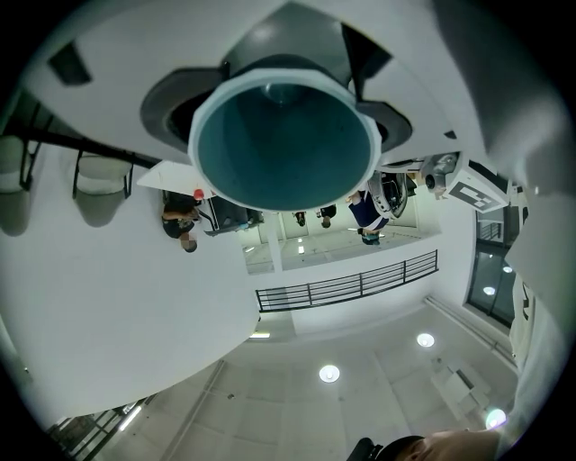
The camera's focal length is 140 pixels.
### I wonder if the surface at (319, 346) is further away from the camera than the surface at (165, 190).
yes

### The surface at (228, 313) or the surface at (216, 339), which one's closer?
The nearer one is the surface at (216, 339).

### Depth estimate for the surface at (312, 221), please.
Roughly 21.1 ft from the viewpoint.

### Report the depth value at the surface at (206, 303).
The camera is 5.8 ft from the surface at (206, 303).

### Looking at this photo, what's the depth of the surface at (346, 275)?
Close to 10.9 ft.

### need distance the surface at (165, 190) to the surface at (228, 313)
Roughly 7.5 ft in a straight line.

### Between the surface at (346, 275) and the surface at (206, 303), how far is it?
Approximately 10.5 ft.

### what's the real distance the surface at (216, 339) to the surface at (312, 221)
Best guess: 18.9 ft.

